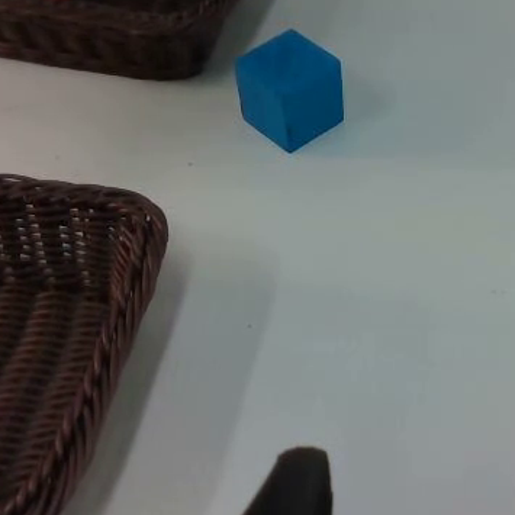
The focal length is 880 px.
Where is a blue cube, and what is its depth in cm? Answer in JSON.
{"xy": [289, 89], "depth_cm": 53.8}
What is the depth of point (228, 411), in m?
0.447
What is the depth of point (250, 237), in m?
0.525
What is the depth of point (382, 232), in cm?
52.5
